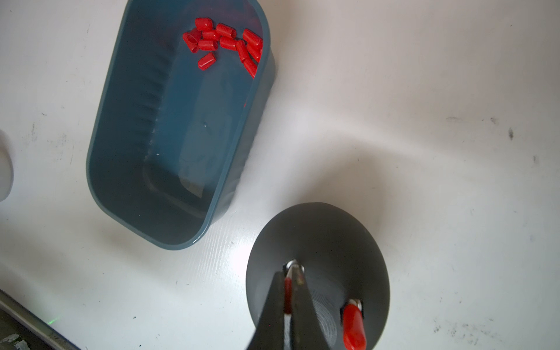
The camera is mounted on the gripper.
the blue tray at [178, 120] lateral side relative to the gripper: left
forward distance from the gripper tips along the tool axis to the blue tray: 8.2 inches
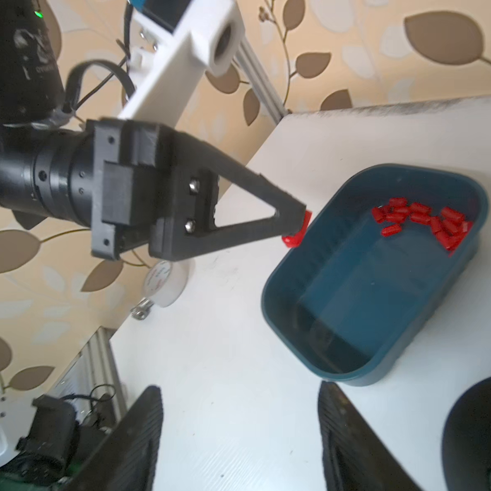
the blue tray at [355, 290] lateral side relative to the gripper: right
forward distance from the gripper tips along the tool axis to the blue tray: 9.3 inches
